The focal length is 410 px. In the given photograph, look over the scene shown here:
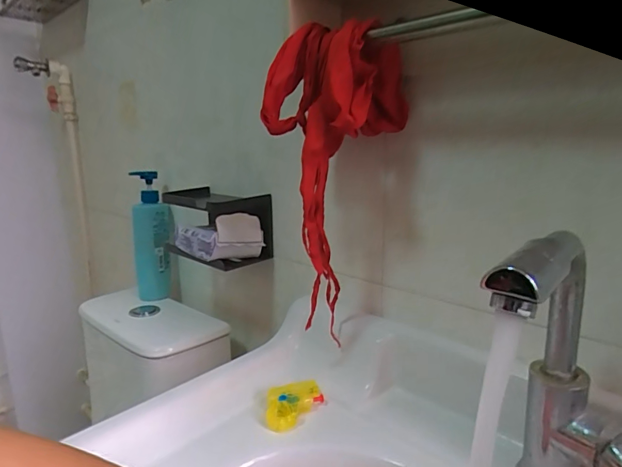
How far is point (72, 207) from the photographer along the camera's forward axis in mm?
1356

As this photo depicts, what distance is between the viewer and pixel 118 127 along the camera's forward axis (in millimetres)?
1095

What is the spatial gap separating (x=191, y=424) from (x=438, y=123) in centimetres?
43.5

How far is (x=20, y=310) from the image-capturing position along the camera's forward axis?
1.49 meters

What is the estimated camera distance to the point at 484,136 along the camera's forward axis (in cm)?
44.0

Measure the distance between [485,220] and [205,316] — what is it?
0.57m

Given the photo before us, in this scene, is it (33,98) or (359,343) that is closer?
(359,343)

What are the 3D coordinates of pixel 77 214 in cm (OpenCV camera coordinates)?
(-76.2, -6.1, 134.9)

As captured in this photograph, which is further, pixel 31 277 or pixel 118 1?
pixel 31 277

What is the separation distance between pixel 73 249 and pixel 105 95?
1.859 feet

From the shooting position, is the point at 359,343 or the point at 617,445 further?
the point at 359,343

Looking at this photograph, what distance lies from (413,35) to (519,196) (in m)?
0.19

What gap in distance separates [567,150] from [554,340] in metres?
0.18

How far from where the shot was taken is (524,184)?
1.381 ft

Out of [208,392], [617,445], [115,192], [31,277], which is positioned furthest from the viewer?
[31,277]

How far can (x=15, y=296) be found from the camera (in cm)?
149.3

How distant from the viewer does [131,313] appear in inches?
32.50

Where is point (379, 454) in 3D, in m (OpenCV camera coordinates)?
(0.071, 0.228, 0.426)

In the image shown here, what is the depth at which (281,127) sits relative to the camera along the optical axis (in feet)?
1.57

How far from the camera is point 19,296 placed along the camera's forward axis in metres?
1.49

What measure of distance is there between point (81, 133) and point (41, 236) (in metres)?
0.46

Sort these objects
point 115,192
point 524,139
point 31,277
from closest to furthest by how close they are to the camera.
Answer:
point 524,139, point 115,192, point 31,277

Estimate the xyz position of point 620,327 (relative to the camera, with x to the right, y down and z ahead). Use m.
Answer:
(0.282, 0.086, 0.377)
